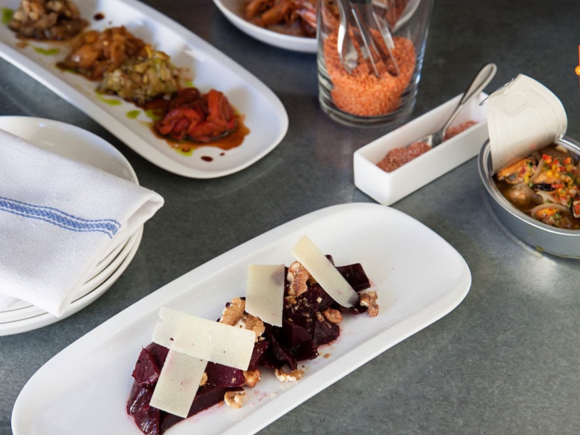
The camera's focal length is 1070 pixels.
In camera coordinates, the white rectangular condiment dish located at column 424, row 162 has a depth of 0.794 m.
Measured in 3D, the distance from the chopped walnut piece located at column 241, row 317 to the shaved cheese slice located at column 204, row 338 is 0.036 m.
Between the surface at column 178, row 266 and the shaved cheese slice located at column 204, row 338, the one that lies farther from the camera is the surface at column 178, row 266.
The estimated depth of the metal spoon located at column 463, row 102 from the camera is 0.829 m.
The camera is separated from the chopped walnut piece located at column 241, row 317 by 0.687 m.
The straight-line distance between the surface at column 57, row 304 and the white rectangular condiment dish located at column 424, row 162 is 0.296 m.
